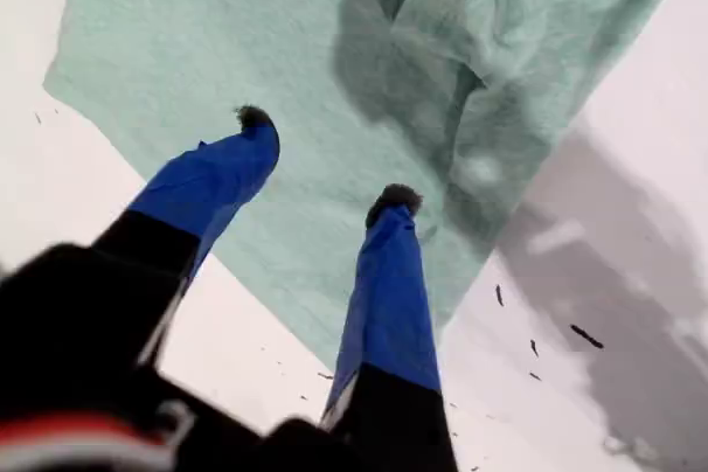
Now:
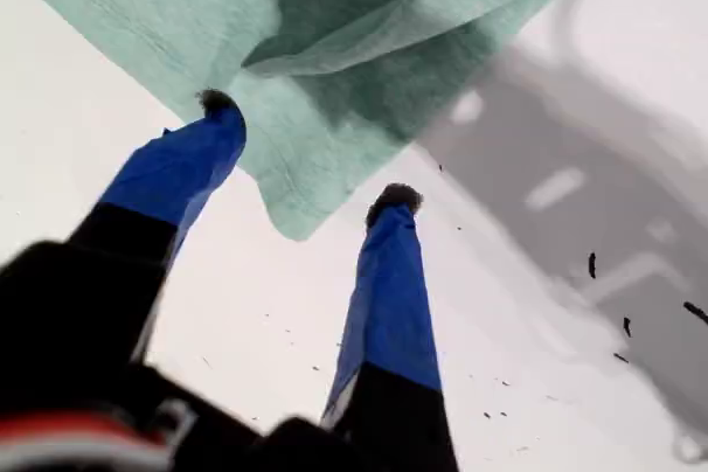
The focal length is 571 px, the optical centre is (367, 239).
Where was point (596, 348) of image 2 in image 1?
[514, 369]
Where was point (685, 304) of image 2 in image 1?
[572, 326]
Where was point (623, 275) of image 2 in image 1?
[524, 304]
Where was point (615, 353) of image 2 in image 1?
[530, 372]
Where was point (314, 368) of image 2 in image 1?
[302, 397]
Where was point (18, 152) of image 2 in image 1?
[78, 217]
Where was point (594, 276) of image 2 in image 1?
[502, 304]
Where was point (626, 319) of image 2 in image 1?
[532, 341]
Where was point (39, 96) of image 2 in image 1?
[98, 173]
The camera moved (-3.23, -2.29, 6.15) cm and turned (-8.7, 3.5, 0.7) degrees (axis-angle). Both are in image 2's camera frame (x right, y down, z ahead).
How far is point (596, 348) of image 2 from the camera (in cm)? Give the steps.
In image 1: (514, 369)
Lens distortion: small
Without the rotation = (514, 369) rotated by (8.7, -3.5, -0.7) degrees = (475, 278)
Disparity in x = 475 − 596 = -121 px
Pixels from centre = 475 − 367 = 108 px
Depth = (focal length × move right − pixels from centre × move ahead) / disparity = (571 × (-3.23) − 108 × 6.15) / (-121) = (-1844.33 − 664.2) / (-121) = -2508.53 / (-121) = 20.7 cm
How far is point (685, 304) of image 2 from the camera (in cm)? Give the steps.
In image 1: (572, 326)
Lens distortion: small
Without the rotation = (572, 326) rotated by (8.7, -3.5, -0.7) degrees = (532, 236)
Disparity in x = 532 − 685 = -153 px
Pixels from centre = 532 − 367 = 165 px
Depth = (focal length × move right − pixels from centre × move ahead) / disparity = (571 × (-3.23) − 165 × 6.15) / (-153) = (-1844.33 − 1014.75) / (-153) = -2859.08 / (-153) = 18.7 cm
